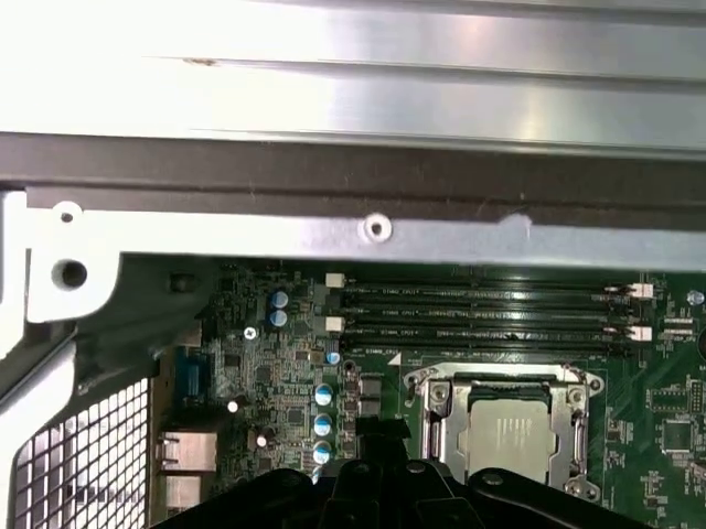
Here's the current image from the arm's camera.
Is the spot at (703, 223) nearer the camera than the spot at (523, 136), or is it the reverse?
the spot at (703, 223)
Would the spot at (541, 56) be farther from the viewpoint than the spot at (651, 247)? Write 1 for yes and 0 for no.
1
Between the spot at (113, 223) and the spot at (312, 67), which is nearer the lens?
the spot at (113, 223)
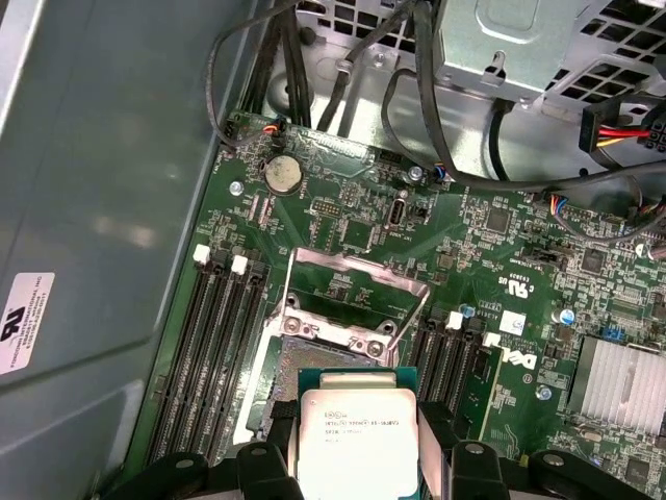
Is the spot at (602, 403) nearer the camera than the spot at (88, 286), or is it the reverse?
the spot at (88, 286)
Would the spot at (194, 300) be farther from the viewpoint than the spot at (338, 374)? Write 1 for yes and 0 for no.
1
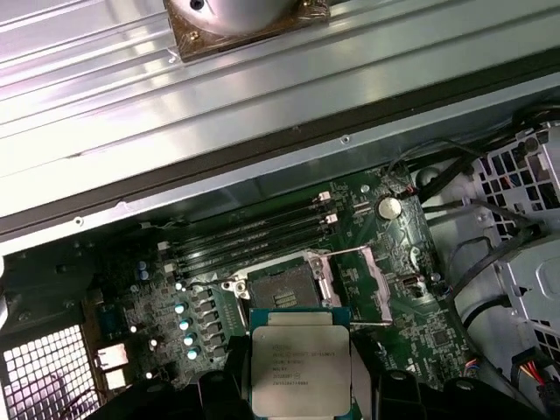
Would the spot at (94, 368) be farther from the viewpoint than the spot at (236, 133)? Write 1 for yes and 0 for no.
0
